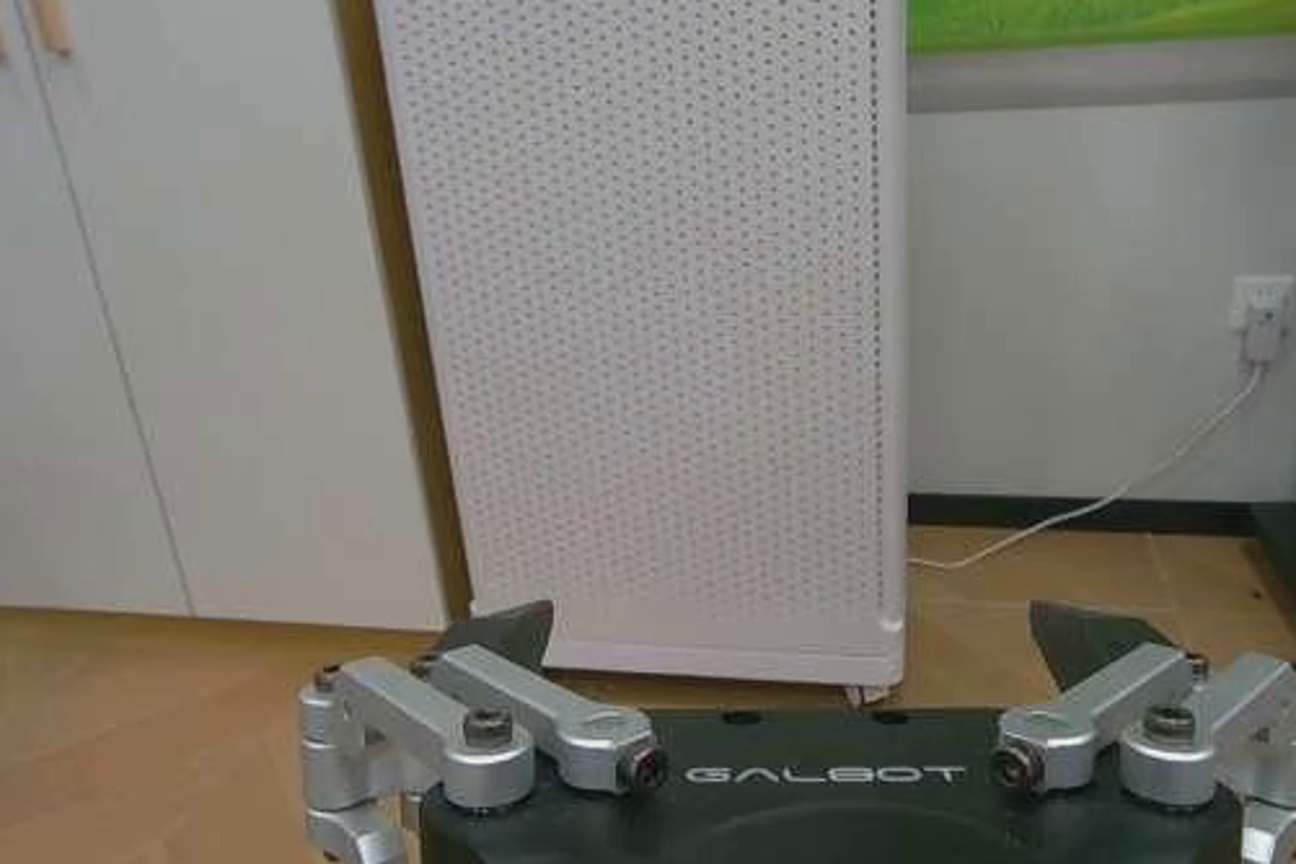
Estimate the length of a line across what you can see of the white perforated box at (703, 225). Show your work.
Actual size ≈ 54.3 cm
Opposite edges: (416, 228), (902, 223)
Apparent size = sqrt((902 - 416)^2 + (228 - 223)^2) = 486 px
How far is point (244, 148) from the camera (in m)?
1.18
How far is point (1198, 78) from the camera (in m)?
1.42
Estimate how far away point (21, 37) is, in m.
1.18
